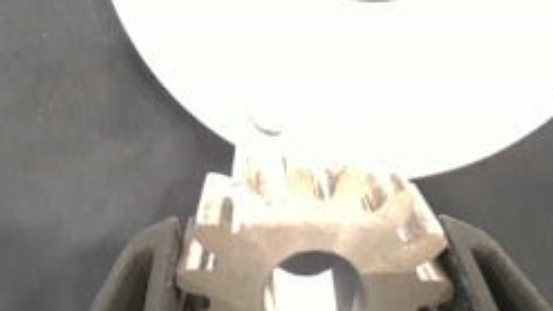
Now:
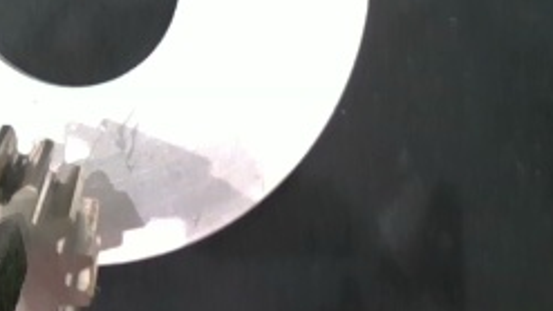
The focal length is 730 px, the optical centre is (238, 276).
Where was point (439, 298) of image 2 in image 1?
out of view
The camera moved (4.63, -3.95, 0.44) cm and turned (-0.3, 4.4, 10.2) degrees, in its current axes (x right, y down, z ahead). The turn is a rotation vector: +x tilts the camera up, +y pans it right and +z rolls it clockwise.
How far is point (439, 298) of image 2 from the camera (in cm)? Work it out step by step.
Same point in image 1: out of view, so can't triangulate
Depth: about 20.1 cm
